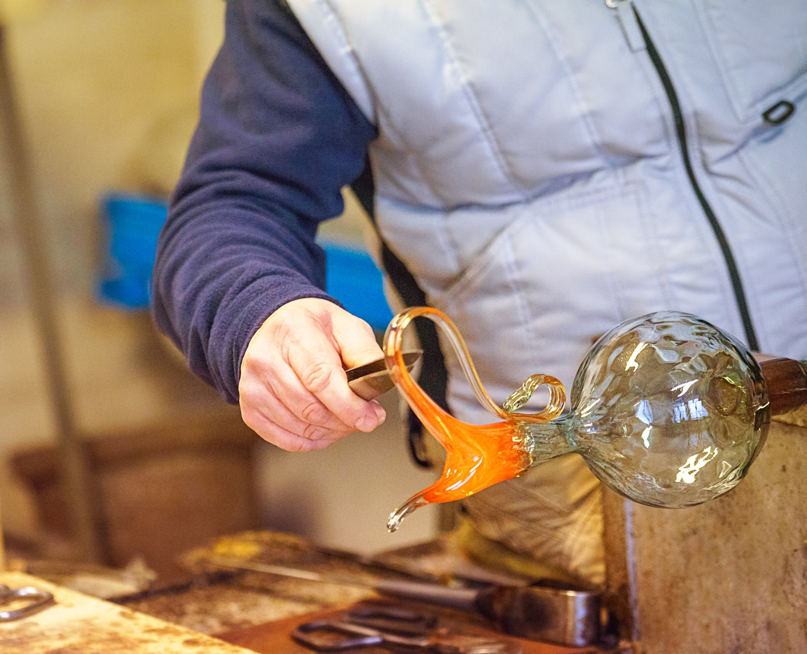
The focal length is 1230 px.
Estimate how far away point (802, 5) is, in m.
0.94
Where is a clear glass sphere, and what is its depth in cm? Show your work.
Pixel: (669, 409)
Edges: (574, 383), (766, 435)
Span in pixels = √((766 - 574)² + (435 - 383)²) = 199 px
True span ≈ 11.9 cm
Distance = focal length × true span / span in pixels = 1230 × 11.9 / 199 = 73.6 cm
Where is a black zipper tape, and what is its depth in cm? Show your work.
Pixel: (698, 190)
Edges: (635, 9), (759, 350)
Span in pixels = √((759 - 635)² + (350 - 9)²) = 363 px
True span ≈ 26.4 cm
Distance = focal length × true span / span in pixels = 1230 × 26.4 / 363 = 89.5 cm
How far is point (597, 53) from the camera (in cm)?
90.9
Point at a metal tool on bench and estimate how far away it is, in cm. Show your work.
Pixel: (491, 601)
Edges: (207, 559), (600, 621)
Span in pixels = √((600 - 207)² + (621 - 559)²) = 398 px
True span ≈ 29.2 cm
Distance = focal length × true span / span in pixels = 1230 × 29.2 / 398 = 90.2 cm
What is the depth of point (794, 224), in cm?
90.3
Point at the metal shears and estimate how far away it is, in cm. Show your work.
Pixel: (393, 634)
Edges: (294, 629), (520, 648)
Span in pixels = √((520 - 294)² + (648 - 629)²) = 227 px
True span ≈ 16.6 cm
Distance = focal length × true span / span in pixels = 1230 × 16.6 / 227 = 89.9 cm
